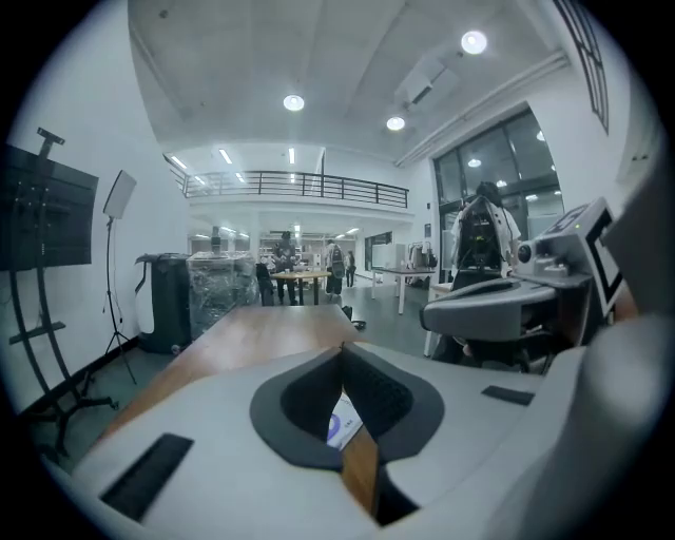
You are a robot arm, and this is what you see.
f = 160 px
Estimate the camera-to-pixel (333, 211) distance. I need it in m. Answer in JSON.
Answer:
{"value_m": 4.62}
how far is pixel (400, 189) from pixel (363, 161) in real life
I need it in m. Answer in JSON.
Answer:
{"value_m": 1.70}
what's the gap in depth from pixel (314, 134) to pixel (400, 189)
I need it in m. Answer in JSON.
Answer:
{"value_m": 1.39}
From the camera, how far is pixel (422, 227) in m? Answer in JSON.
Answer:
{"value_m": 5.04}
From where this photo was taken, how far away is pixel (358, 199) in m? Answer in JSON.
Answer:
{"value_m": 4.92}
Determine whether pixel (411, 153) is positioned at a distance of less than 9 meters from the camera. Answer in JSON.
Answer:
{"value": true}
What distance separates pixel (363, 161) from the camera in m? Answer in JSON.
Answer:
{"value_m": 5.12}
